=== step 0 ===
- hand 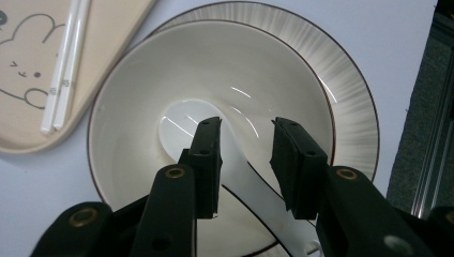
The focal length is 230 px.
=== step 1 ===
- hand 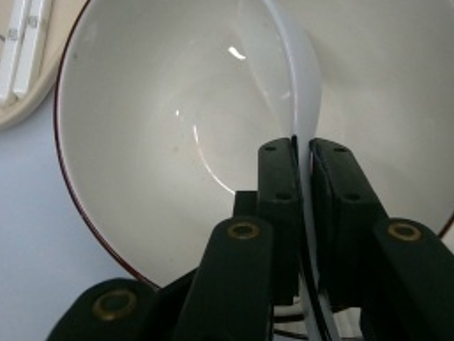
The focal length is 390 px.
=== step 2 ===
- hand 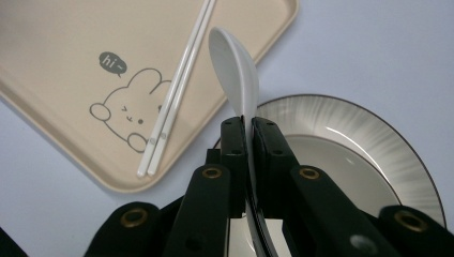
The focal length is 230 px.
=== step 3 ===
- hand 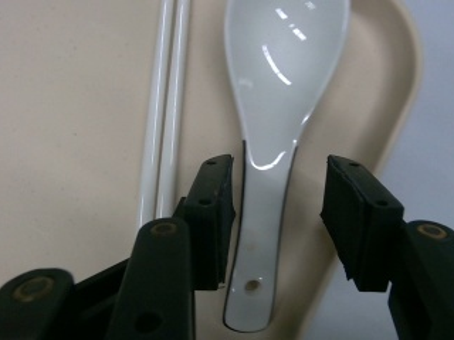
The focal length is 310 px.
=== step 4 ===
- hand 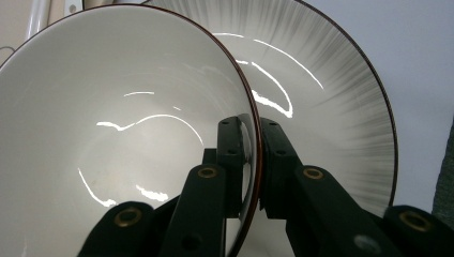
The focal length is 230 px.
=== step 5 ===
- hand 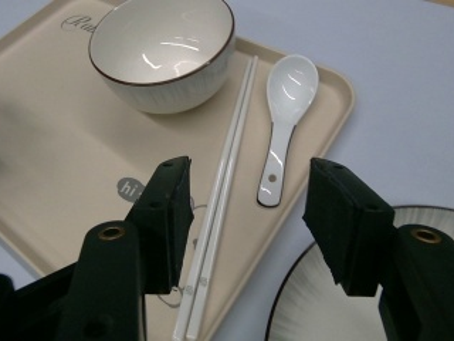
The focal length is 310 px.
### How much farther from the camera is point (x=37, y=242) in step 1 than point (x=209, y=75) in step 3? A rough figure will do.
60 millimetres.

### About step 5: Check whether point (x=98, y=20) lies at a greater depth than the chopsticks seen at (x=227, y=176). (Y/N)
Y.

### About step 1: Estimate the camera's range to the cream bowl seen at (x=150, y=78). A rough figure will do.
144 millimetres.

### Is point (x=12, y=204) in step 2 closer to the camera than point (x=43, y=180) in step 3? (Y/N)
N.

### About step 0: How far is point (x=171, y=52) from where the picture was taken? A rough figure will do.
126 millimetres.

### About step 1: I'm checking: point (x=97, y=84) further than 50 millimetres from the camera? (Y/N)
Y.

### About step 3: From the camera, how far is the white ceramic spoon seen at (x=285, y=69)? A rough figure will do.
106 millimetres.

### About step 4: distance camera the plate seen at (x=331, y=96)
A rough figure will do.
129 millimetres.

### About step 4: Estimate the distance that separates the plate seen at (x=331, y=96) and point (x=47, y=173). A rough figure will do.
171 millimetres.

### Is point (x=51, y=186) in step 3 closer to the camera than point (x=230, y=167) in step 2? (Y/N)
N.

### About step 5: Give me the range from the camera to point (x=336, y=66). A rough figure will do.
290 millimetres.

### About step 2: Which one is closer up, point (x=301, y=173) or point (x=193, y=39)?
Point (x=301, y=173).

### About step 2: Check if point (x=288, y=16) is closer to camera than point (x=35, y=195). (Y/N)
N.

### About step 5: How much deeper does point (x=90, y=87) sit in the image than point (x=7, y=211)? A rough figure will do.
59 millimetres.

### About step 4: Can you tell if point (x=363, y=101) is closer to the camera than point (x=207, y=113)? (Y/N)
Y.

